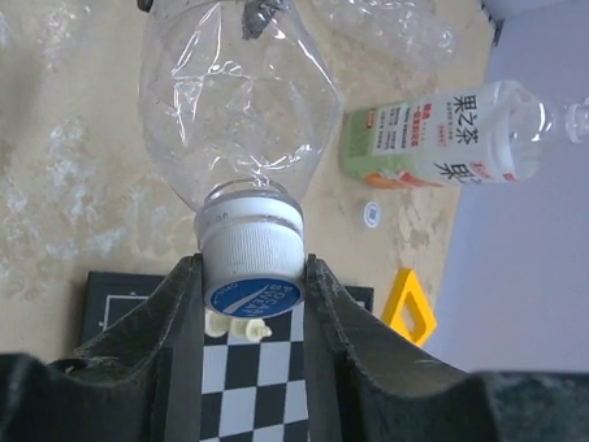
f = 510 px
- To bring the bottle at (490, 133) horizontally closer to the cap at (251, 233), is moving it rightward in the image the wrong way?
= yes
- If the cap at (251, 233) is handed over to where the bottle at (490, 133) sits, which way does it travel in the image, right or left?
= right
